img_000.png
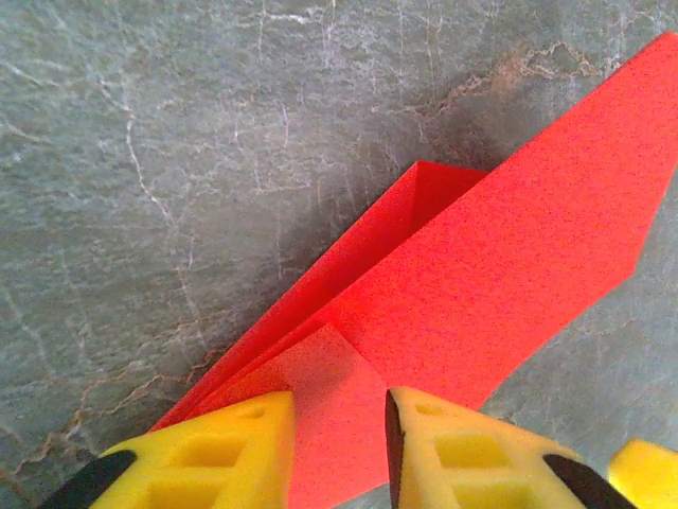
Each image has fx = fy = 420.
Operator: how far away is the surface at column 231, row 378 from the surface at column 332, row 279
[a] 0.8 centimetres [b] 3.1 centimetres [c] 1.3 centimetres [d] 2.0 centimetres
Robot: [b]
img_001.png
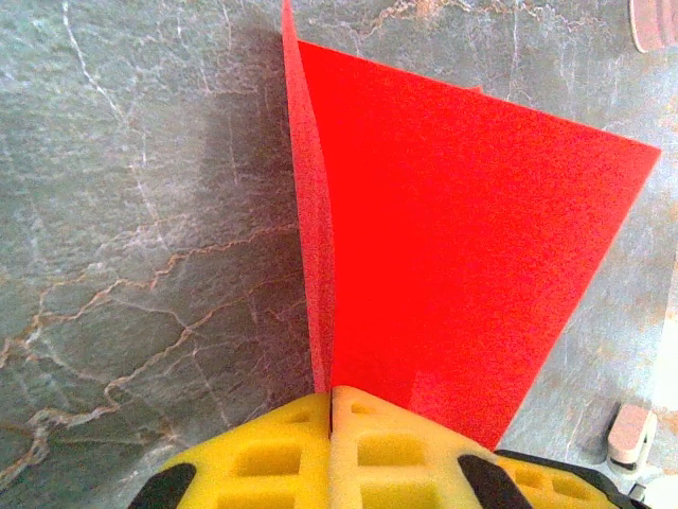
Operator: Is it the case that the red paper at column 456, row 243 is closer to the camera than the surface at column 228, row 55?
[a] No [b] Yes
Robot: [a]
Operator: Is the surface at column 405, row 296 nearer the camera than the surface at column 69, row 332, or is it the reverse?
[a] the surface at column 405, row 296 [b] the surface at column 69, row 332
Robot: [b]
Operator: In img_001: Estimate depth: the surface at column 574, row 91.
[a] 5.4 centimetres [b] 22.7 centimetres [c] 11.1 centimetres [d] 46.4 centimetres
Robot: [b]
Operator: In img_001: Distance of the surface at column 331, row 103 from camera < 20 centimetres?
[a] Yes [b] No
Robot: [a]
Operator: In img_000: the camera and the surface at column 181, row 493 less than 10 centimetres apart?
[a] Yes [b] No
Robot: [a]
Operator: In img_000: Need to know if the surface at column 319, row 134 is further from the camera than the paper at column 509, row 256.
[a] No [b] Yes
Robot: [a]
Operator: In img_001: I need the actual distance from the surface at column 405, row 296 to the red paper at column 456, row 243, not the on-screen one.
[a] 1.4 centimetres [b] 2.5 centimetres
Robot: [b]
